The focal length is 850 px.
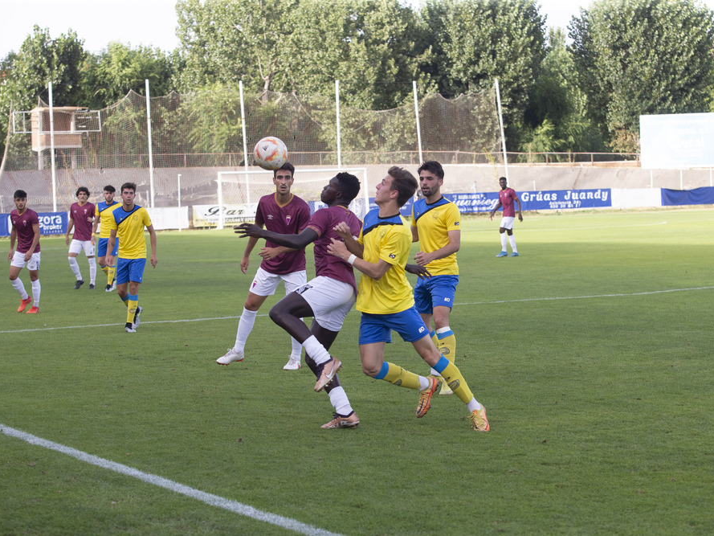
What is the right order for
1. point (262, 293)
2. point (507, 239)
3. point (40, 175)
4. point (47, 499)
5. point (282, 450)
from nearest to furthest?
point (47, 499) → point (282, 450) → point (262, 293) → point (507, 239) → point (40, 175)

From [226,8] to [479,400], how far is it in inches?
2837

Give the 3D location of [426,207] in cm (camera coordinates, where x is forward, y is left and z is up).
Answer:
(848, -69, 60)

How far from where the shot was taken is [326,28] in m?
67.7

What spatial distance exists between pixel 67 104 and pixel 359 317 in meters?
61.2

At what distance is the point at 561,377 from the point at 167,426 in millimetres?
3814

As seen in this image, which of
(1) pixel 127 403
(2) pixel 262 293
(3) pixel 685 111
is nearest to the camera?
(1) pixel 127 403

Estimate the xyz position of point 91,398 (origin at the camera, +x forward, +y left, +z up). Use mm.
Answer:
(7748, 2395, -1173)

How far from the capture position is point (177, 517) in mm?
4679

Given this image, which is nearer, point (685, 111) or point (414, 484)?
point (414, 484)

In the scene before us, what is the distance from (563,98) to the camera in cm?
6927

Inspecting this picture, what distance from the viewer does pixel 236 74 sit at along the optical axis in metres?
73.2

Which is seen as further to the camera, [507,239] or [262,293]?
[507,239]

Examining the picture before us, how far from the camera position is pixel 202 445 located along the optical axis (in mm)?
6119

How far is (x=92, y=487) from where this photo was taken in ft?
17.1

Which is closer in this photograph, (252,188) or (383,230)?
(383,230)

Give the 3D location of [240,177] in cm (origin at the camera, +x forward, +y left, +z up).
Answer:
(4528, 615, 475)

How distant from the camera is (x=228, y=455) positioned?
586 centimetres

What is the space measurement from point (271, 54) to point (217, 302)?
60.7 meters

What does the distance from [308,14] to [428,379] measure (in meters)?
67.0

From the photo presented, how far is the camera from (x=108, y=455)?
588cm

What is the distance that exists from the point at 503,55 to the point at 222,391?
60.8 metres

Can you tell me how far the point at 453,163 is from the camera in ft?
169
